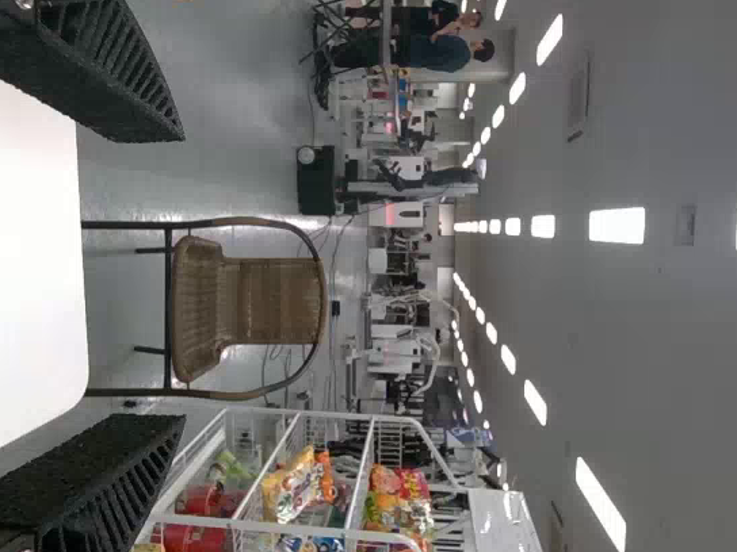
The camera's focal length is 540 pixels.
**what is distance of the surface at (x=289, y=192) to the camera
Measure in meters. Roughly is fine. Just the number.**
4.3

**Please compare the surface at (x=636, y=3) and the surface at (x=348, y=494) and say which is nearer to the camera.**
surface at (x=348, y=494)

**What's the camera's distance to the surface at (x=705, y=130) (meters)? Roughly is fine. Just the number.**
3.1

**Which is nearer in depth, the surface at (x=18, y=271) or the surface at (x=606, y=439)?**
surface at (x=18, y=271)

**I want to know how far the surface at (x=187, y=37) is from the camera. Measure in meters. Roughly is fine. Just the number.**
2.5

